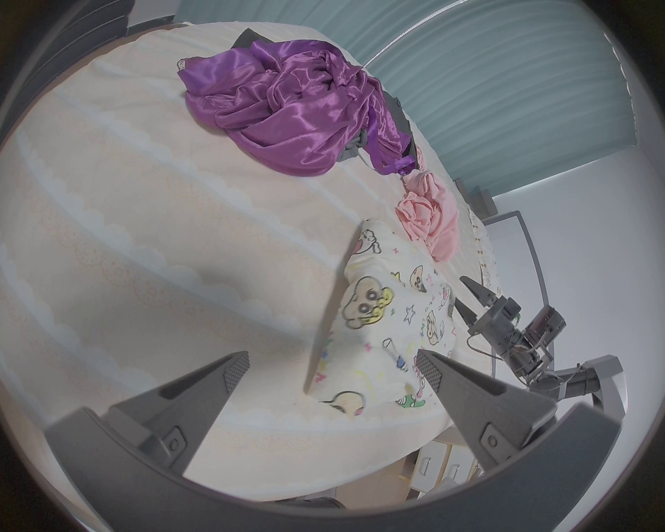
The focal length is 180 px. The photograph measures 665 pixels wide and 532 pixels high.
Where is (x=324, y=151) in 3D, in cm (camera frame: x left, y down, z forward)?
(0.7, -12.5, 17.5)

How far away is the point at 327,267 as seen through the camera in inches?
7.46

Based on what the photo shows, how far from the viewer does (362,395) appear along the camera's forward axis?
124mm

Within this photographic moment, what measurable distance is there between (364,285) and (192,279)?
141 mm

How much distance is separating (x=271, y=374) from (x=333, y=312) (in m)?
0.082

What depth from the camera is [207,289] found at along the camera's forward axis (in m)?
0.113

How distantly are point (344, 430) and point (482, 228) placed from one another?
1496mm

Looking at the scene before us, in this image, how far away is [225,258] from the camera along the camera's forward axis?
127 mm

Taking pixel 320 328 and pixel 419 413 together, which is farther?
pixel 419 413

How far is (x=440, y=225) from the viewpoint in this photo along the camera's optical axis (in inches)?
13.27

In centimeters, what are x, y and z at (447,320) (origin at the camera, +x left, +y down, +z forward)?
(-21.5, 10.0, 28.9)

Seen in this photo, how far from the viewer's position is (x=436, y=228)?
1.127ft

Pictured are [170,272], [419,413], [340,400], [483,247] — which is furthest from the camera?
[483,247]

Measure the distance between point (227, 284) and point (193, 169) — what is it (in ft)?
0.347

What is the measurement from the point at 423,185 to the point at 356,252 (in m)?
0.288

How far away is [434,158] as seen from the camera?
2.931 feet

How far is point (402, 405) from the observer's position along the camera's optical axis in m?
0.205

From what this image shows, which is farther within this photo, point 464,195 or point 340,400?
point 464,195

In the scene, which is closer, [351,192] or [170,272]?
[170,272]

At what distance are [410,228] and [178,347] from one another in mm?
379

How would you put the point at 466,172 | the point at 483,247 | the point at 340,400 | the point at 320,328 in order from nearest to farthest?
the point at 340,400, the point at 320,328, the point at 483,247, the point at 466,172

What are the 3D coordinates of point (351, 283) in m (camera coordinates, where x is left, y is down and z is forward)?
(-0.020, 0.017, 0.179)

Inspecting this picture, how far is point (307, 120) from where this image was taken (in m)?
0.148
